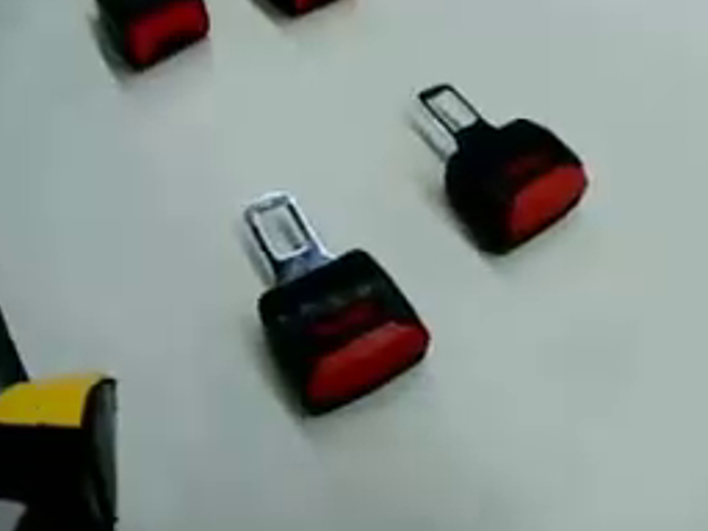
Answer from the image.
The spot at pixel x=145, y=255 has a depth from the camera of 23.7 centimetres.
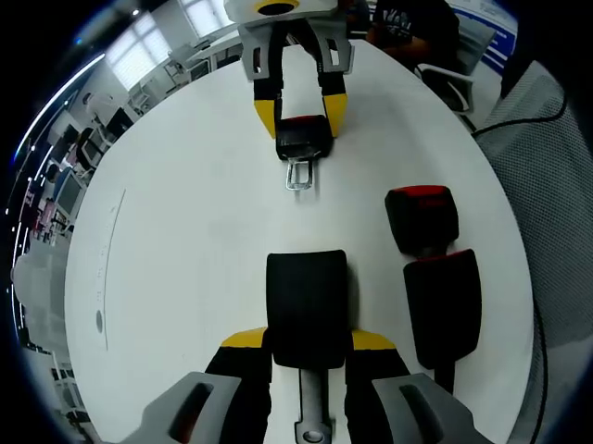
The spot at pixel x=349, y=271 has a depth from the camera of 13.5 centimetres.
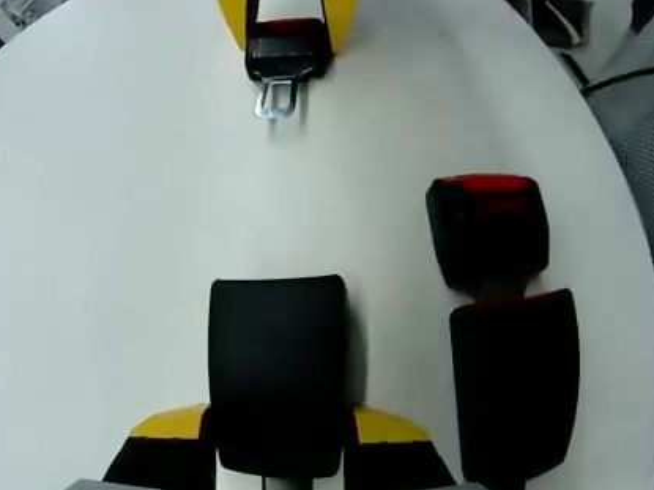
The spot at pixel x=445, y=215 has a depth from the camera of 12.7 centimetres.
